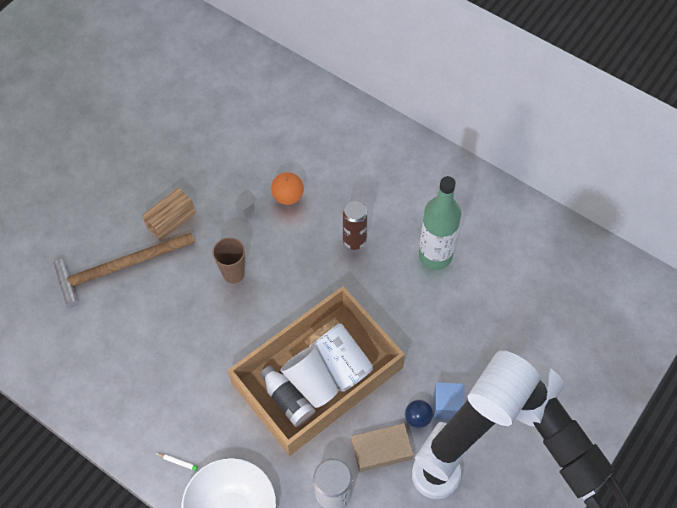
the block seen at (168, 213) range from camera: 7ft
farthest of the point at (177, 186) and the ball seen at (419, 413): the point at (177, 186)
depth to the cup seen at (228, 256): 7ft
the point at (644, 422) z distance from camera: 9ft
